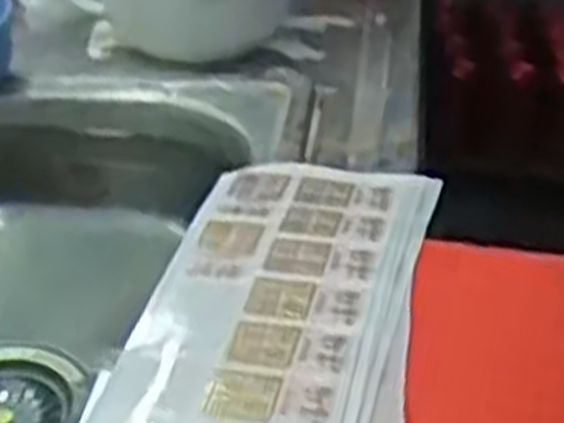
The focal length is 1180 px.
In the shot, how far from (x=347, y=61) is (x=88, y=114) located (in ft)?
0.64

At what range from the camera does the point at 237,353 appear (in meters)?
0.56

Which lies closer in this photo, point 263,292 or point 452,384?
point 452,384

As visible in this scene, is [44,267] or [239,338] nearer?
[239,338]

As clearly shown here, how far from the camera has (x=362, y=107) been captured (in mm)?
808

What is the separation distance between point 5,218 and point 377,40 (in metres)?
0.31

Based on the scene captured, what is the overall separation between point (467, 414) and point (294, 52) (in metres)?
0.43

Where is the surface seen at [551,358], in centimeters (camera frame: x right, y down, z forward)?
(12.7, 6.9, 55.2)

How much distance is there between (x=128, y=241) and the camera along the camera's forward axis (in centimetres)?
81.3

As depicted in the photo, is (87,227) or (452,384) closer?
(452,384)

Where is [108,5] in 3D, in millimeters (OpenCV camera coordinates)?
(-133, -158, 907)

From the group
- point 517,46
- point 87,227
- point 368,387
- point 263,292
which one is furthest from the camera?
point 517,46

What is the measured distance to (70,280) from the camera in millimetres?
822

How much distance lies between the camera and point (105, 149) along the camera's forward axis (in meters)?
0.88

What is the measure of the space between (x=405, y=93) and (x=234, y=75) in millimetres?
130

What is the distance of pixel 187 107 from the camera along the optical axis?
82.9cm

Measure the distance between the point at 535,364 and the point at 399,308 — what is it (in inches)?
3.20

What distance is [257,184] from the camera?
707 mm

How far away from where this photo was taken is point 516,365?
1.792 feet

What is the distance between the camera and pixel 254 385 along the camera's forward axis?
1.795 ft

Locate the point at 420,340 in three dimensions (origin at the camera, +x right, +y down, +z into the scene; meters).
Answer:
(0.068, 0.063, 0.575)

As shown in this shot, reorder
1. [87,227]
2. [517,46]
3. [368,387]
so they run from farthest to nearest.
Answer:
1. [517,46]
2. [87,227]
3. [368,387]

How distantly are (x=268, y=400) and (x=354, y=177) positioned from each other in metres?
0.21
